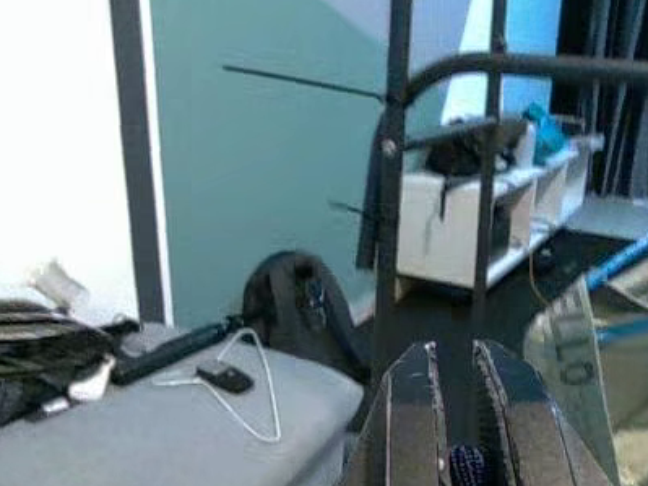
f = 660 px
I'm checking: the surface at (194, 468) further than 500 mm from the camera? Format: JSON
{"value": true}
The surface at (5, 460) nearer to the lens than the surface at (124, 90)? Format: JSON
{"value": true}
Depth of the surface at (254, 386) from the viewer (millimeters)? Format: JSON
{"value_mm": 1098}
